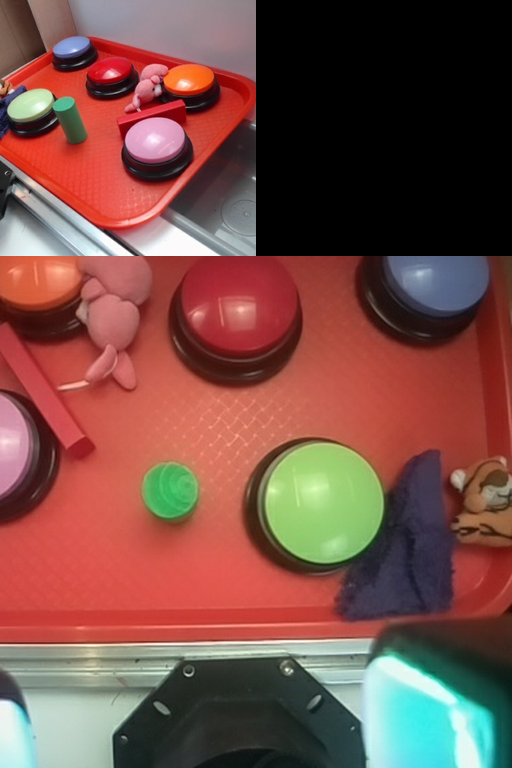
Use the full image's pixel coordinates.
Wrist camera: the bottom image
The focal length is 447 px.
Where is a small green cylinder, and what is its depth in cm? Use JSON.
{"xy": [170, 492], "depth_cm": 23.7}
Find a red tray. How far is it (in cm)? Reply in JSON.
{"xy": [196, 590], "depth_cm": 29.1}
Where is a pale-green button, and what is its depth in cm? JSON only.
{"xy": [322, 504], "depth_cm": 25.6}
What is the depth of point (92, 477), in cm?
29.2
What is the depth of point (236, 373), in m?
0.29
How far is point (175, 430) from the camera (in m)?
0.29
